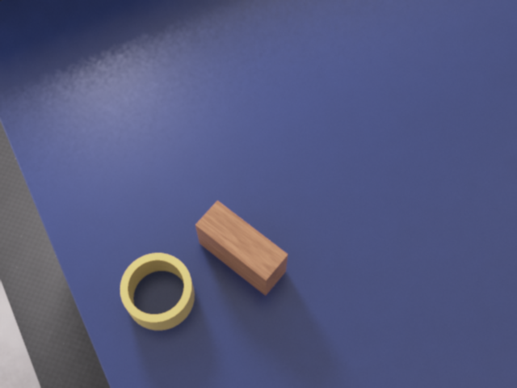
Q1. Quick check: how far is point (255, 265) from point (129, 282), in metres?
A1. 0.17

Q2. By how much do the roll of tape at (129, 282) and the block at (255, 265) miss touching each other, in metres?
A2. 0.05

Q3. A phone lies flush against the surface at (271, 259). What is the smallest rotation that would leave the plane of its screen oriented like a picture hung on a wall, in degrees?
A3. 90

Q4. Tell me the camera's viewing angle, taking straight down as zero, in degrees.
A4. 24

